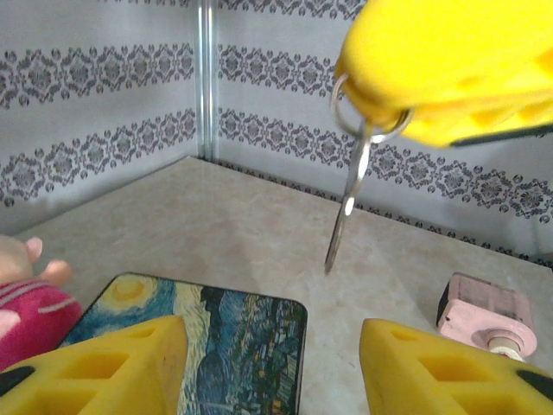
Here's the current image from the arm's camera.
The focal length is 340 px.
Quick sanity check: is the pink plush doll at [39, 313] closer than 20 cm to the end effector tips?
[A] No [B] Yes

[A] No

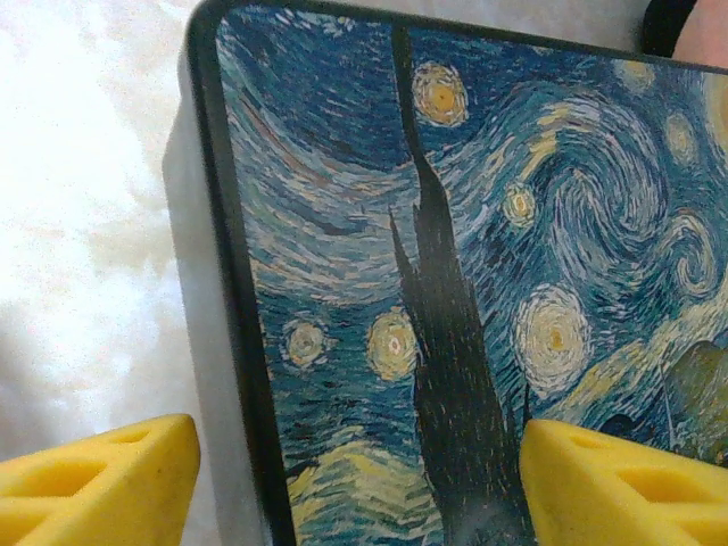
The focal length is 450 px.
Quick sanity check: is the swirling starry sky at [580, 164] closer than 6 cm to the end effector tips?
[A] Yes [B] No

[B] No

